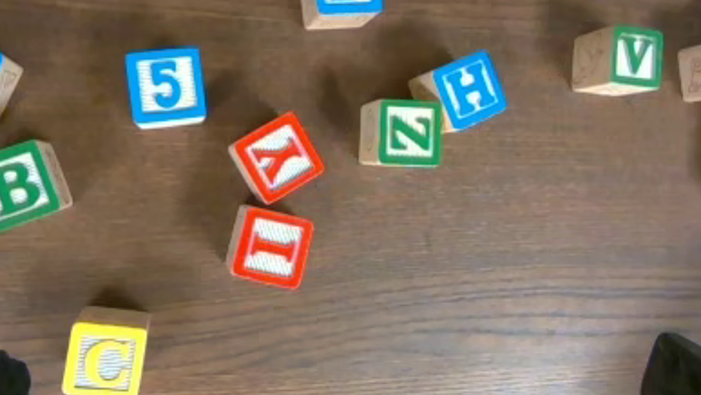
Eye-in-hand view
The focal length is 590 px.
A caption banner slides in from one edge of the photo. From which edge, top or bottom, must it come to cover the green block at pixel (17, 187) before the blue-topped block at pixel (165, 71)?
Answer:
Bottom
If a detector's box for the blue-topped block at pixel (165, 71) landed squarely on the green block at pixel (17, 187), is the box displaced to the right or left of where it belongs?
Answer:
Left
Would a small pan to the left move the green block at pixel (17, 187) closer to the edge of the picture?
Answer:
No
